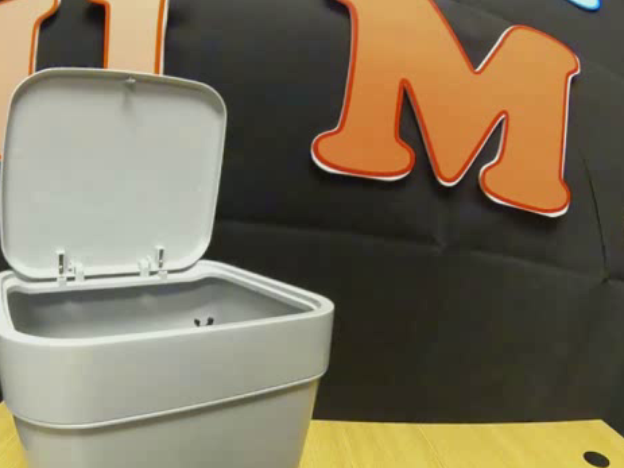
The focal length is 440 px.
- How far is the grey garbage bin at (169, 413) from where the picture was taken, in centimeters? No need to be exact.
- 19cm
- Depth ordering question: the spot at (240, 328) in front of the black cloth wall at (438, 305) relative to the camera? (yes/no)
- yes
- Estimate the real-world distance between the grey garbage bin at (169, 413) and the spot at (84, 363). I need it in centimeters. No need to be exact.
- 6cm
- Estimate the camera's range to the spot at (309, 69). I need it in centimeters. No need to be exact.
- 47cm
- The spot at (155, 109) from the spot at (526, 455), distance, in centimeters? No need to be exact.
- 72cm
- How far off is the spot at (155, 109) from whoever took this picture, in centimeters? No need to be exact.
- 36cm
- Can you tell if the spot at (84, 363) is closer to the camera than the spot at (526, 455)? (yes/no)
- yes
